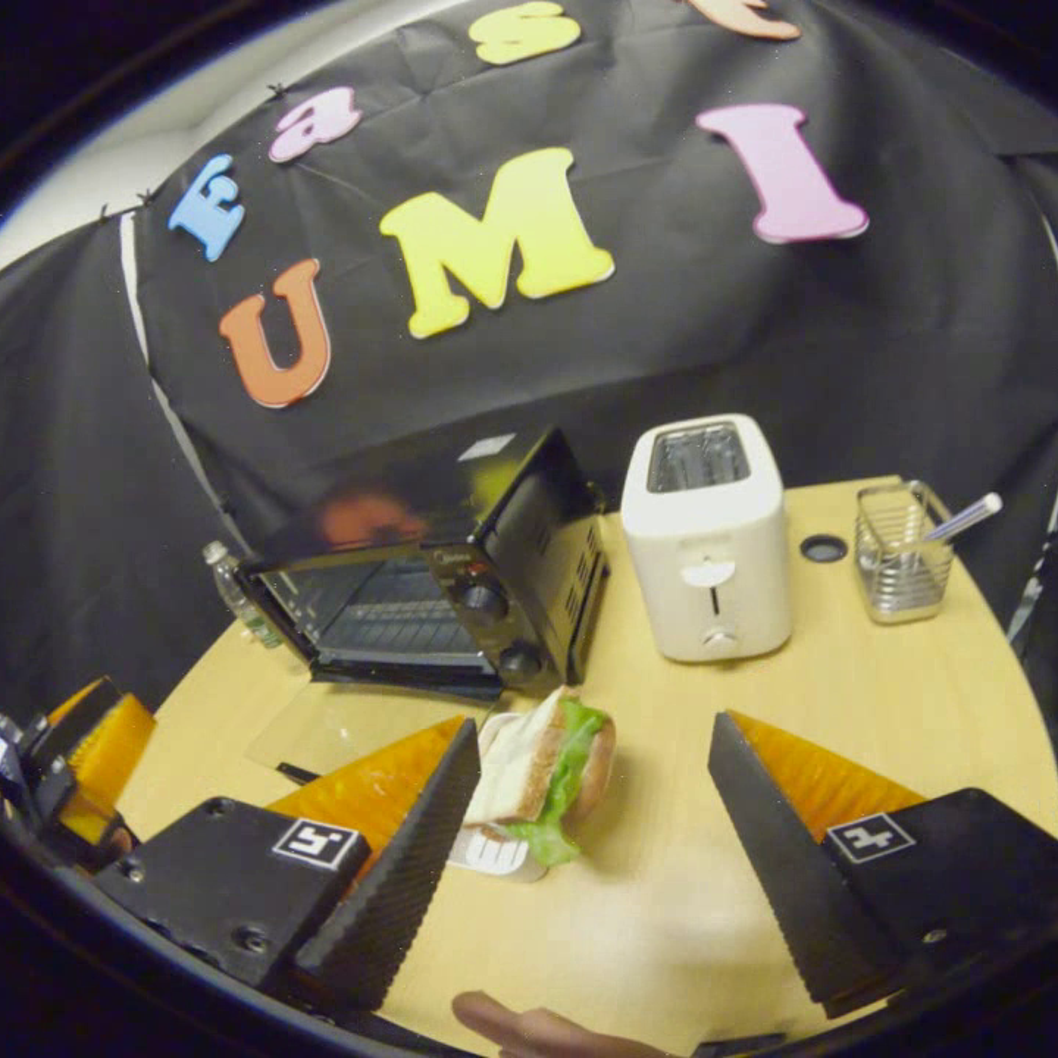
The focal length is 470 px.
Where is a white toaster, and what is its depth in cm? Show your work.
Pixel: (704, 494)
Edges: (628, 544), (785, 532)
Apparent size = sqrt((785 - 628)**2 + (544 - 532)**2) = 157 px
Actual size ~ 10.9 cm
Depth = focal length * actual size / apparent size = 470 * 10.9 / 157 = 32.6 cm
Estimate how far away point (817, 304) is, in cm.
50.5
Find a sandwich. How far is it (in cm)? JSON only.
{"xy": [547, 747], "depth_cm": 22.6}
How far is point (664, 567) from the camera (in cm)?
32.3
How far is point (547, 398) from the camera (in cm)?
70.4
